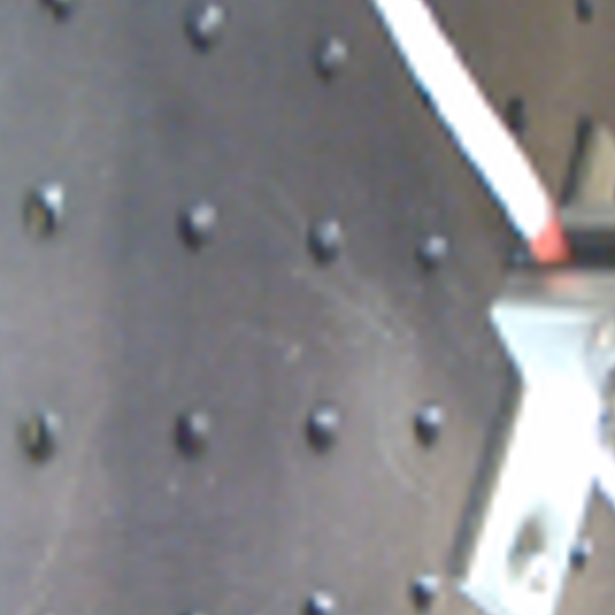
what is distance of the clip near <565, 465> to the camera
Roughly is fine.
The depth is 166 millimetres.
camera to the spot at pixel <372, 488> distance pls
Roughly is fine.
I'd estimate 142 millimetres.
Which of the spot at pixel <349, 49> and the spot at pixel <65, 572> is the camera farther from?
the spot at pixel <349, 49>
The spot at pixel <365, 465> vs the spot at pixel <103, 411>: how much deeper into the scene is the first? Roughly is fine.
Approximately 26 millimetres.
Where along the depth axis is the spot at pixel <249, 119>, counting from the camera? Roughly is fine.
The depth is 130 millimetres.
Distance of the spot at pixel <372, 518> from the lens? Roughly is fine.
Estimated at 142 millimetres.
